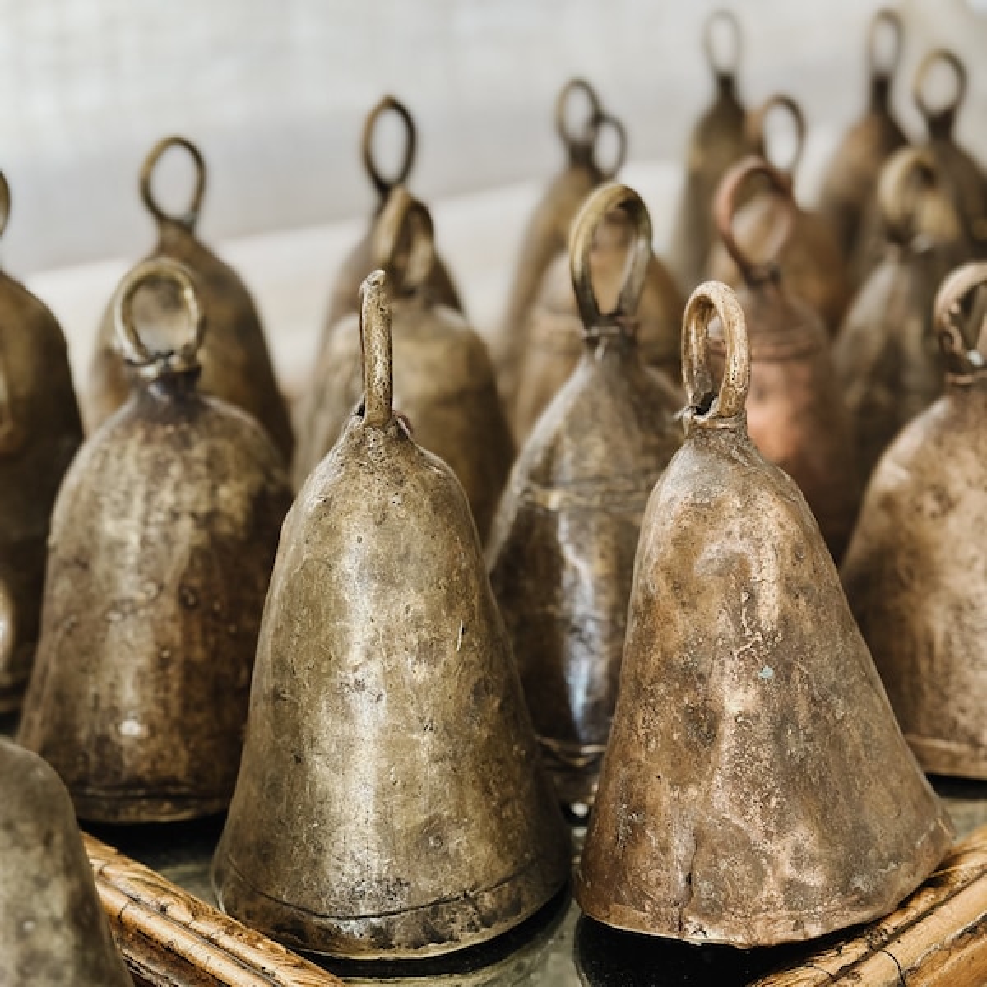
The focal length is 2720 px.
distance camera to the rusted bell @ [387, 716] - 0.569 metres
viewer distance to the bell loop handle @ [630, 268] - 0.643 metres
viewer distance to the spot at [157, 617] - 0.631 metres
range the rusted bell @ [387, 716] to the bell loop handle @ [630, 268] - 0.136 metres
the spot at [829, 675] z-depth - 0.565 metres
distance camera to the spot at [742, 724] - 0.559 metres
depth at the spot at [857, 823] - 0.564 metres
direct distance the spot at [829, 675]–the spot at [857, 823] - 0.031 metres
